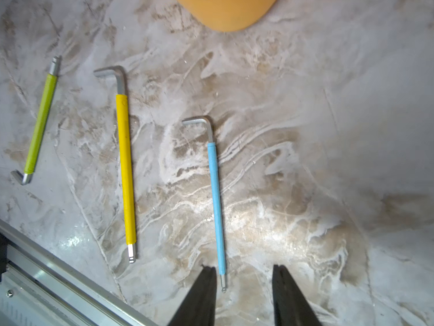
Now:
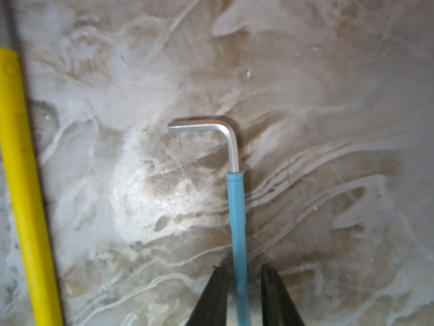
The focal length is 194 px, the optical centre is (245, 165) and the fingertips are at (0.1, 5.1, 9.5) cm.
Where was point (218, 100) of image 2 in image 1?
[204, 108]
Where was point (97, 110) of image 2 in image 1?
[154, 117]
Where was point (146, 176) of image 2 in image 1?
[173, 148]
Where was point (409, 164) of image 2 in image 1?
[304, 134]
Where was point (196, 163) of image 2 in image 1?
[195, 140]
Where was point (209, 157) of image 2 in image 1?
[200, 137]
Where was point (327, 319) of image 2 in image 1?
[268, 235]
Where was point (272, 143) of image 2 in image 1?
[229, 127]
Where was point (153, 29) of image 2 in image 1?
[177, 79]
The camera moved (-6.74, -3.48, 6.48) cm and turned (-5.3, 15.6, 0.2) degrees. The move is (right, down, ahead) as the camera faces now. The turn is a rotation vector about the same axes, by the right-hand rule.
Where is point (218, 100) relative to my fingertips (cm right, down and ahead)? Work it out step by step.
Same point in image 1: (204, 108)
Lens distortion: small
Corrected for the turn = (204, 108) rotated by (5.3, -15.6, -0.2) degrees = (141, 81)
Disparity in x = 141 - 218 = -77 px
Pixels from centre = 141 - 245 = -104 px
Depth = (focal length · move right - pixels from centre · move ahead) / disparity = (194 · (-6.74) - (-104) · 6.48) / (-77) = (-1307.56 - (-673.92)) / (-77) = -633.64 / (-77) = 8.2 cm
Right of the camera ≈ -1.1 cm
Down from the camera ≈ -2.6 cm
Offset = (right, down, depth) - fingertips = (-1.1, -2.6, 8.2) - (0.1, 5.1, 9.5) = (-1.2, -7.7, -1.3) cm
Between the fingers? no
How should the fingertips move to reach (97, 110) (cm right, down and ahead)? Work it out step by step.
Same point in image 1: (154, 117)
Lens distortion: small
Corrected for the turn = (154, 117) rotated by (5.3, -15.6, -0.2) degrees = (73, 86)
Disparity in x = 73 - 97 = -24 px
Pixels from centre = 73 - 245 = -172 px
Depth = (focal length · move right - pixels from centre · move ahead) / disparity = (194 · (-6.74) - (-172) · 6.48) / (-24) = (-1307.56 - (-1114.56)) / (-24) = -193 / (-24) = 8.0 cm
Right of the camera ≈ -6.1 cm
Down from the camera ≈ -2.1 cm
Offset = (right, down, depth) - fingertips = (-6.1, -2.1, 8.0) - (0.1, 5.1, 9.5) = (-6.2, -7.2, -1.5) cm
Between the fingers? no
